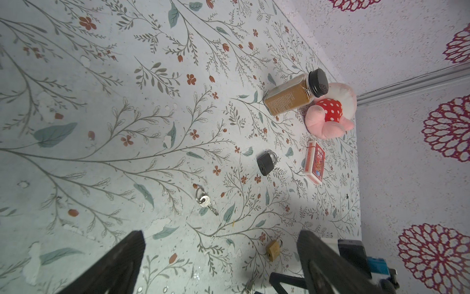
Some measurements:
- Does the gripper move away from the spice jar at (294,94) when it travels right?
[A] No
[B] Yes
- [A] No
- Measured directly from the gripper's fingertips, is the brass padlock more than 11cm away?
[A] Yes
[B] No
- [A] Yes
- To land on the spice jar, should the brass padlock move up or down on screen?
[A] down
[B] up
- [B] up
